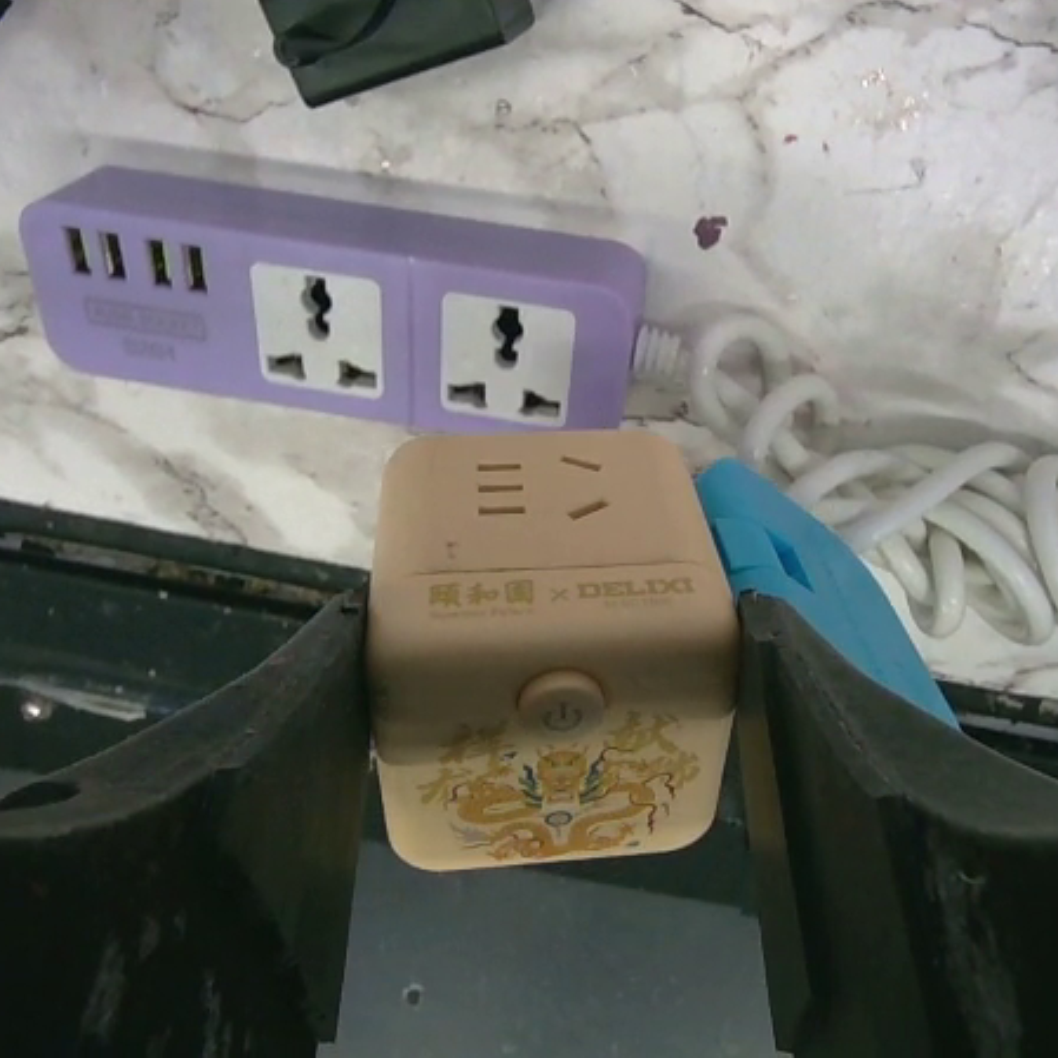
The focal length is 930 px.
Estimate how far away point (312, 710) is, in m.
0.106
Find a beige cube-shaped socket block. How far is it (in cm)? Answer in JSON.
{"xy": [552, 627], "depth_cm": 13.3}
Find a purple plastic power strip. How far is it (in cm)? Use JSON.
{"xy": [144, 258], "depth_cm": 23.2}
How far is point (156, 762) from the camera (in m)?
0.085
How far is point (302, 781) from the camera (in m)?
0.103
